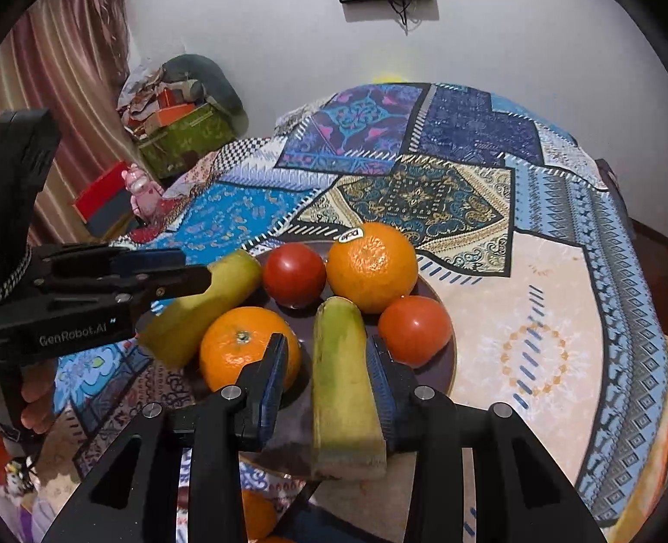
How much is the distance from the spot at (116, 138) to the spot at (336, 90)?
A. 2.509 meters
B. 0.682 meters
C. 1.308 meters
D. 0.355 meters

C.

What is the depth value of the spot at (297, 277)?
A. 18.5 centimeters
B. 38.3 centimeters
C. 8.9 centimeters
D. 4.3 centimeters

A.

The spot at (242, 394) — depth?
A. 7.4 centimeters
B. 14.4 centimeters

A.

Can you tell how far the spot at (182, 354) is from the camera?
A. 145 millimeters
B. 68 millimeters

A.

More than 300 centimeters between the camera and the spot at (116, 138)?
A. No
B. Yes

A.

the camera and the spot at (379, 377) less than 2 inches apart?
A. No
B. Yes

A.

